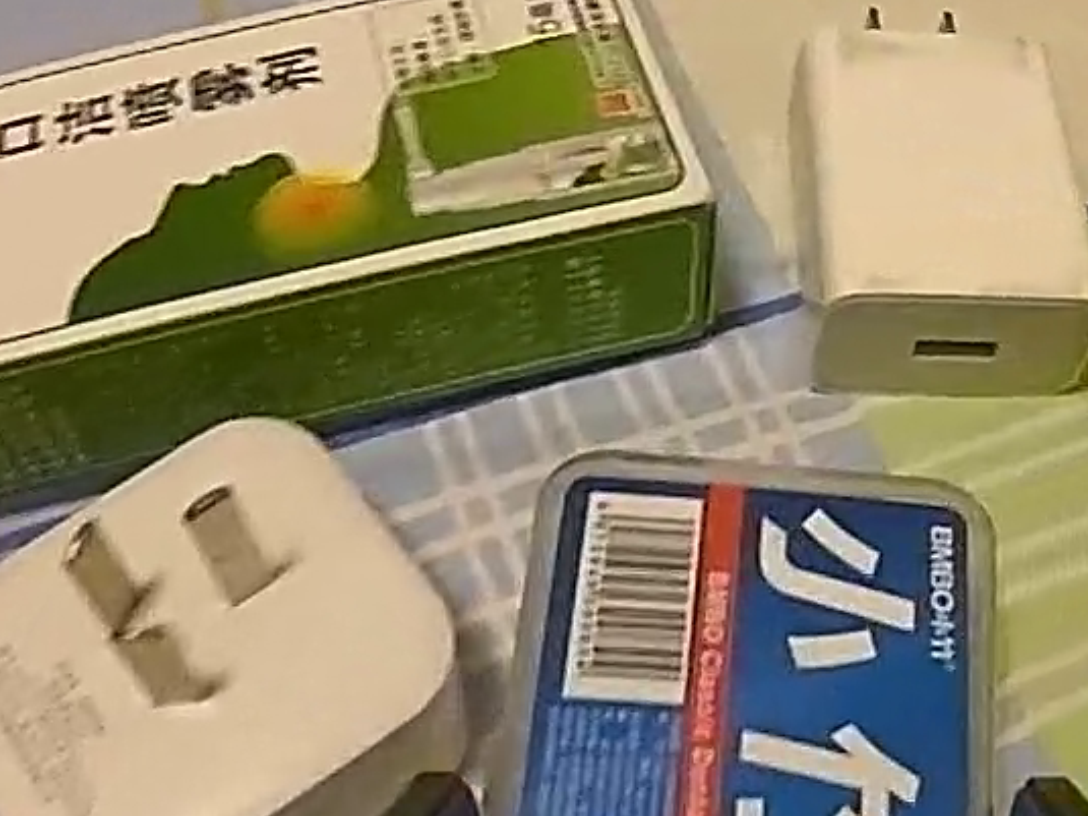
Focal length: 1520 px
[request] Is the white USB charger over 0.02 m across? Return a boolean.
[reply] true
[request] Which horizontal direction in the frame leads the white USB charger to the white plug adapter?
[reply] left
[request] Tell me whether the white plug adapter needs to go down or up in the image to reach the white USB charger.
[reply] up
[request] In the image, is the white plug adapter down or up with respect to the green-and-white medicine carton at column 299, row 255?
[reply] down
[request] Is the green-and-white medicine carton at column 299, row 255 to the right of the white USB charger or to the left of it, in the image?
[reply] left
